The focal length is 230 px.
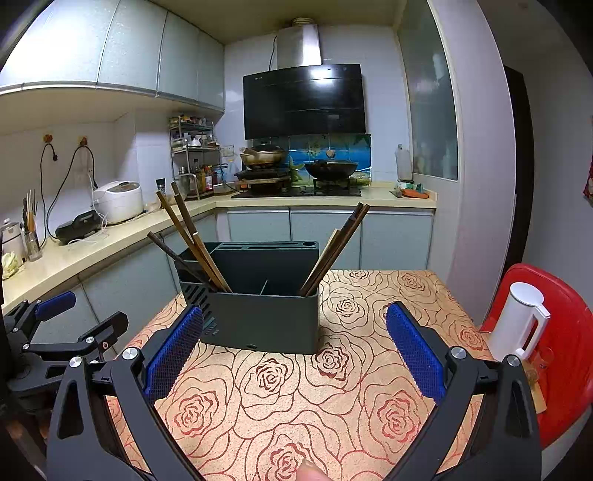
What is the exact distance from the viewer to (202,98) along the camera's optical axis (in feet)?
4.18

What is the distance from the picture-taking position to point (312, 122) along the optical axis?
1365mm

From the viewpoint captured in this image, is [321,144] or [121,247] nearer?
[121,247]

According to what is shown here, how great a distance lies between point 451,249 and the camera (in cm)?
79.2

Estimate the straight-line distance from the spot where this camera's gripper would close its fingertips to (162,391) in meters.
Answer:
0.09

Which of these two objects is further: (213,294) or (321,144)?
(321,144)

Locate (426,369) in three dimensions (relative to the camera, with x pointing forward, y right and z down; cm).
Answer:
(6.9, 5.2, 5.0)

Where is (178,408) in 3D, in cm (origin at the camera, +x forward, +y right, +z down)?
(21.8, -15.8, 22.6)

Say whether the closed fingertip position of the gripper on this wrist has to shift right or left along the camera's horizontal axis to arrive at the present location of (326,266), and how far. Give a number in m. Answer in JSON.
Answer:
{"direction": "right", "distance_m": 0.042}

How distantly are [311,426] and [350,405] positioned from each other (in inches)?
2.23

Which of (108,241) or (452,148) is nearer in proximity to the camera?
(108,241)

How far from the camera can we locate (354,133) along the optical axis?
133.7 cm

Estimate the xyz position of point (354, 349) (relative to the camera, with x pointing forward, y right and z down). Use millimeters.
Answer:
(328, 95, 171)

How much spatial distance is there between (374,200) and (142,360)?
1098mm

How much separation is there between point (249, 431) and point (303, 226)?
3.351 ft

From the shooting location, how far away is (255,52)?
4.353 ft

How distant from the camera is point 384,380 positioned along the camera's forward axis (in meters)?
0.26

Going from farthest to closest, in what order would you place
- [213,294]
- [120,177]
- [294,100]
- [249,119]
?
[249,119], [294,100], [120,177], [213,294]

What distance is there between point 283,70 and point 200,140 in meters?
0.77

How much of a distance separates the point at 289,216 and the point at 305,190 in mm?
259

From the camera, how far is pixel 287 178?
1.48 m

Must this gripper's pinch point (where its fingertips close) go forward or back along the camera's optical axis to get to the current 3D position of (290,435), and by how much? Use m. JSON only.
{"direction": "forward", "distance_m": 0.066}

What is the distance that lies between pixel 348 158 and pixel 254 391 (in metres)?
1.54

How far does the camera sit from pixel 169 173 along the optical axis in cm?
130.1

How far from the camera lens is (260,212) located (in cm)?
119.6

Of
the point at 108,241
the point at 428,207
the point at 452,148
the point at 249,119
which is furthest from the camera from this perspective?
the point at 249,119

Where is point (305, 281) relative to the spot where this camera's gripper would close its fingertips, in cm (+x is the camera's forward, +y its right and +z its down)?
(19.1, 1.4, 1.8)
